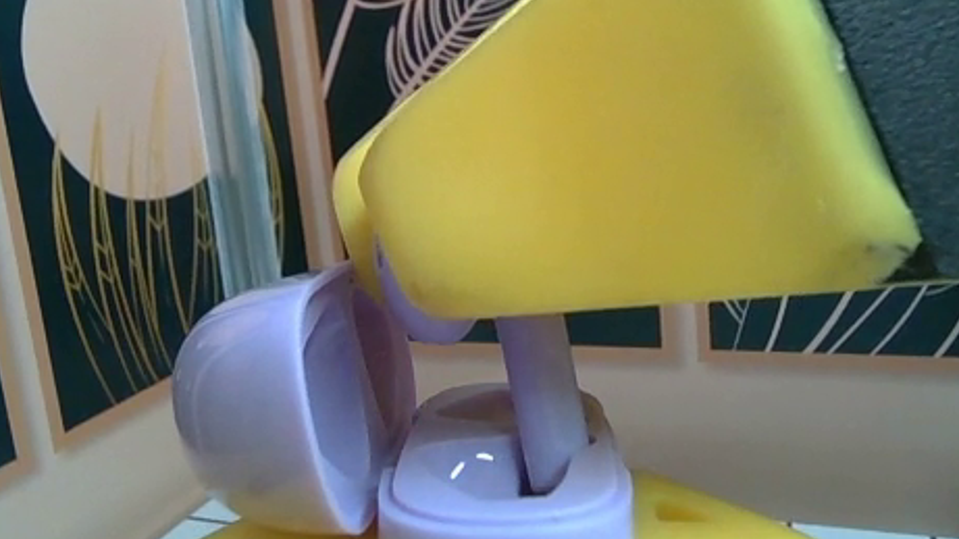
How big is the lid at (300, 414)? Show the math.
Physical size ≈ 2.1 cm
Edges: (268, 286), (330, 533)
Apparent size = √((330 − 268)² + (533 − 286)²) = 255 px
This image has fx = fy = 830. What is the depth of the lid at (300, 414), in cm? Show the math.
Distance = focal length × physical size / apparent size = 830 × 2.1 / 255 = 6.8 cm
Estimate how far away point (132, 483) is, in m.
0.701
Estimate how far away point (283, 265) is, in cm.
84.3
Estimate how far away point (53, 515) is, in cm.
62.7
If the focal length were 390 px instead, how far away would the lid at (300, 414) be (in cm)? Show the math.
Distance = focal length × physical size / apparent size = 390 × 2.1 / 255 = 3.2 cm
